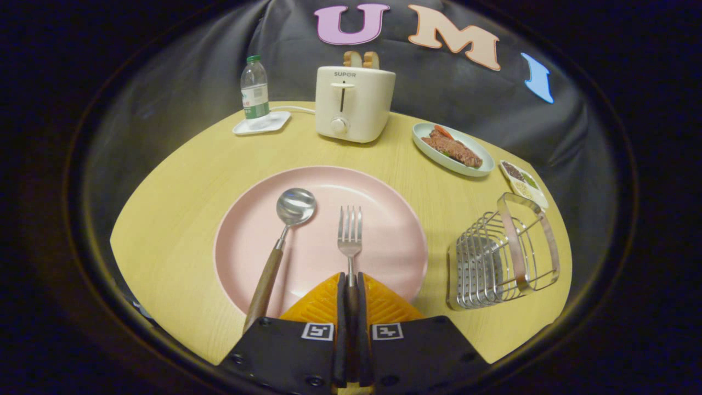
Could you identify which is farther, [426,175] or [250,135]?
[250,135]

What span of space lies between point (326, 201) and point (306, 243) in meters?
0.065

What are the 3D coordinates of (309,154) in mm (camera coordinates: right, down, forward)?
(-78, -99, 292)

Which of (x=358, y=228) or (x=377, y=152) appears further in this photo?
(x=377, y=152)

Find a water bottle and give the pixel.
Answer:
[254, 88]

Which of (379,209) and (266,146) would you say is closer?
(379,209)

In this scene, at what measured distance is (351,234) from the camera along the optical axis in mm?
185

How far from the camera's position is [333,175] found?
0.229 metres

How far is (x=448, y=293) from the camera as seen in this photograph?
0.152m

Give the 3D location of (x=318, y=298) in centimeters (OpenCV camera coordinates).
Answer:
(-2.3, 6.9, 9.8)

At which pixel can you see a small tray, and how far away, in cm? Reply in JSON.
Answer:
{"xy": [262, 123], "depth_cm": 34.9}

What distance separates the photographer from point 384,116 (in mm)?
336

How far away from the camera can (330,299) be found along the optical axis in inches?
3.87

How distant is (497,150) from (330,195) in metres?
0.589

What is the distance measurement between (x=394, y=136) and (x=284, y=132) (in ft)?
0.802

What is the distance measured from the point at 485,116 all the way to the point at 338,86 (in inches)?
22.68

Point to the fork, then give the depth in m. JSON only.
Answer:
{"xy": [350, 233], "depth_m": 0.186}

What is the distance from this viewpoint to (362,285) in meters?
0.116

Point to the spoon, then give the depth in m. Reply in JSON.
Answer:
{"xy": [280, 246], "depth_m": 0.153}

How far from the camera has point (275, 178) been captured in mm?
204

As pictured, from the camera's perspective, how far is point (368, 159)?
0.971 feet

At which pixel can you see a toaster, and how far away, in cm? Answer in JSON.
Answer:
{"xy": [353, 104], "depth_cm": 25.1}

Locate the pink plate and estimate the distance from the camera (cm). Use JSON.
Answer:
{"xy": [394, 208], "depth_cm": 20.2}
